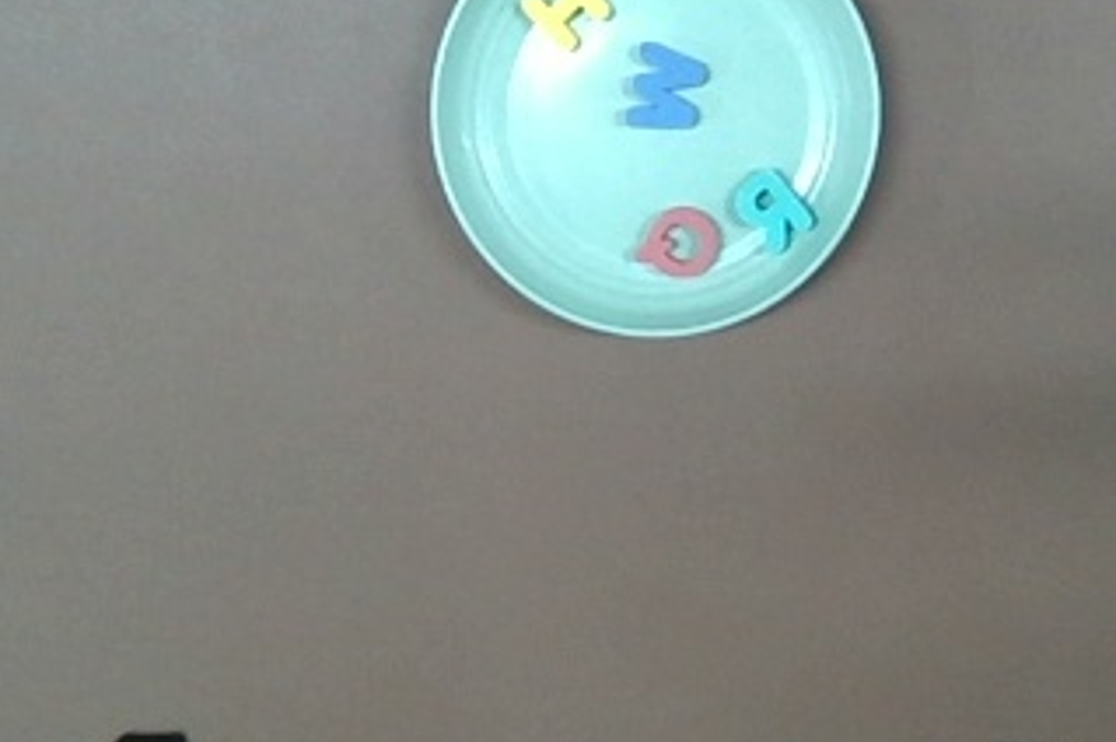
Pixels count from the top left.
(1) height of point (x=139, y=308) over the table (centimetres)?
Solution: 0.0
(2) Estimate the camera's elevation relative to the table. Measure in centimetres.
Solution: 63.2
